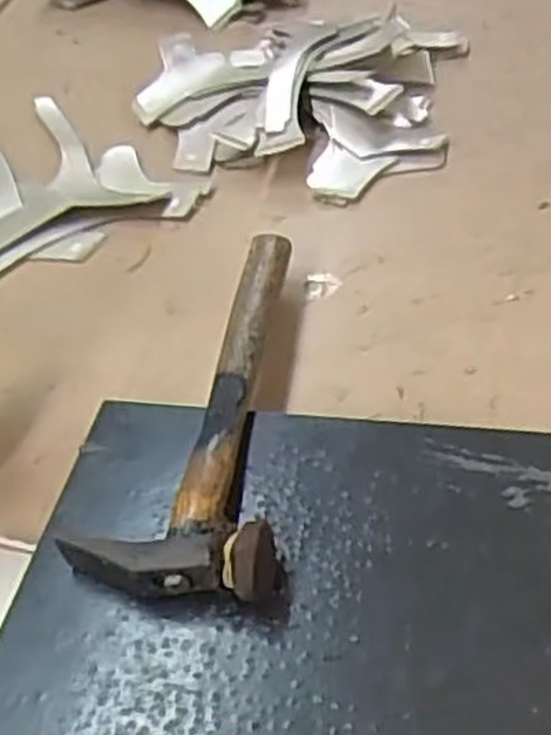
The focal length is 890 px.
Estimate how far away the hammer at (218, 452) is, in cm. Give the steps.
Edge pixels: (259, 233), (252, 603)
Actual span across the line of sight ~ 18.4 cm
Span in the image = sqrt((259 - 252)**2 + (603 - 233)**2) = 370 px
Distance = focal length * actual span / span in the image = 890 * 18.4 / 370 = 44.3 cm
